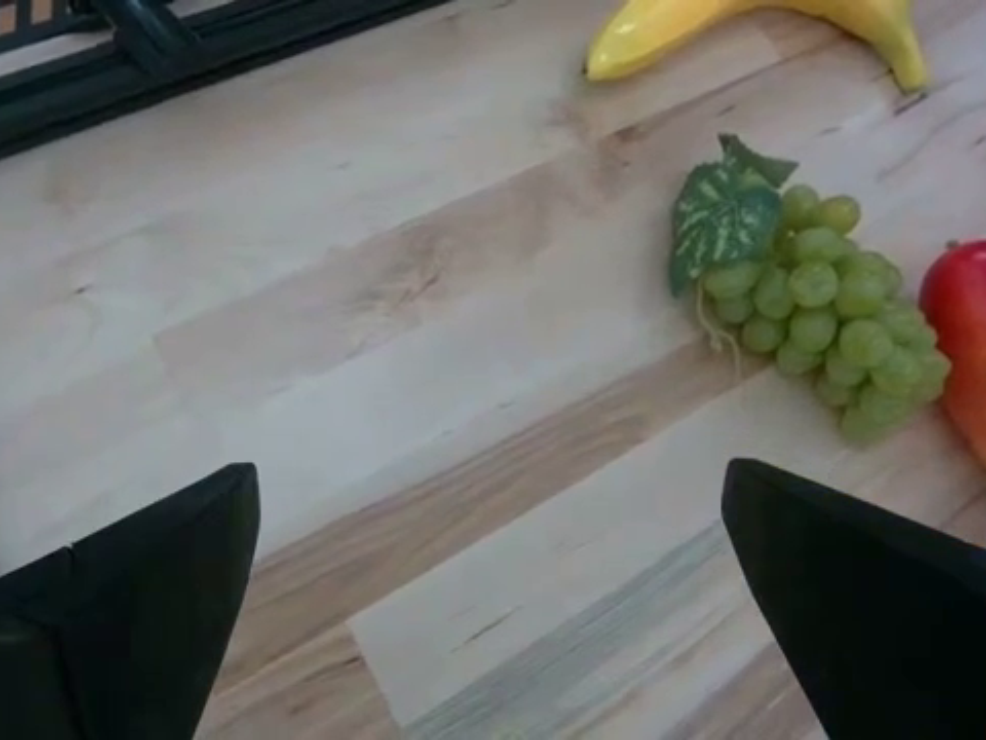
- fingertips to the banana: 11.0 inches
